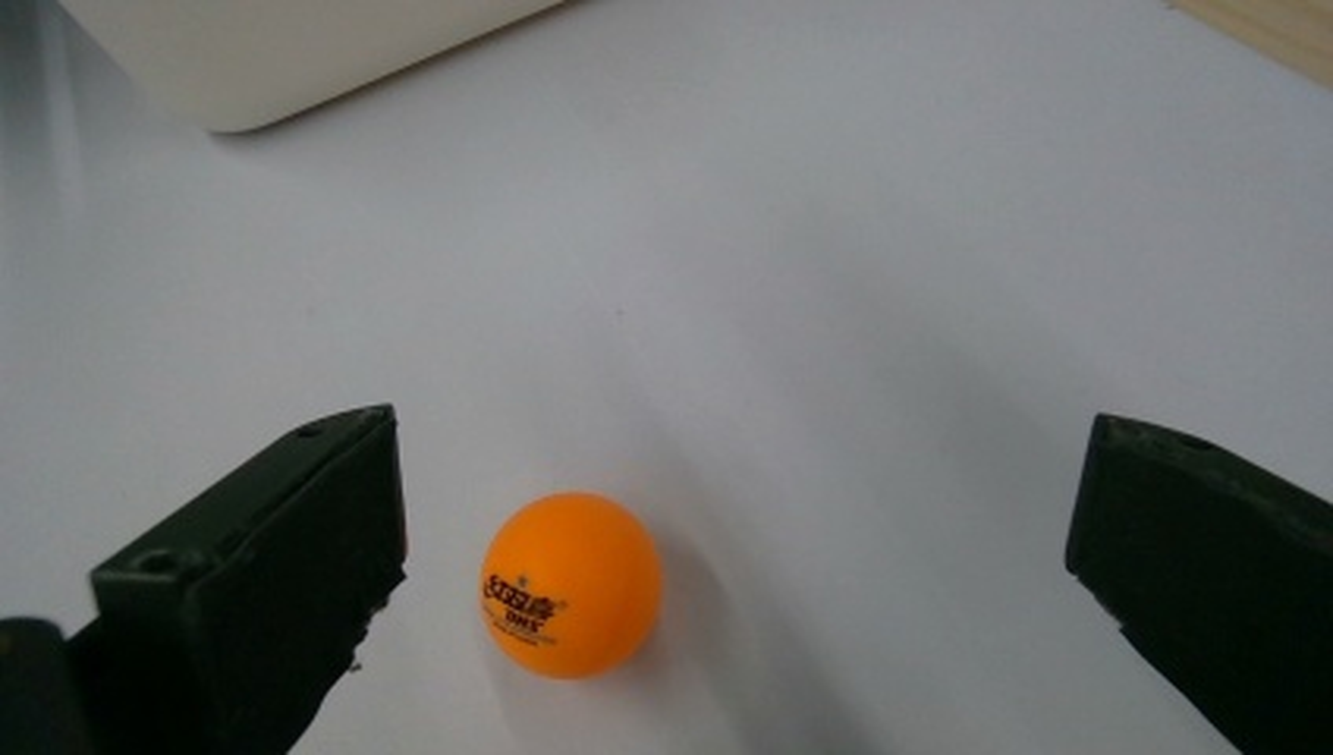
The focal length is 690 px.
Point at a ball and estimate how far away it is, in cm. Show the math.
Location: (570, 583)
Opposite edges: (570, 492), (570, 677)
Apparent size = 677 − 492 = 185 px
Real size ≈ 3.8 cm
Depth = focal length × real size / apparent size = 690 × 3.8 / 185 = 14.2 cm
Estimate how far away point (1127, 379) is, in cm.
18.7
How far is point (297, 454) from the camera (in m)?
0.075
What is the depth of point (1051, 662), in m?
0.155
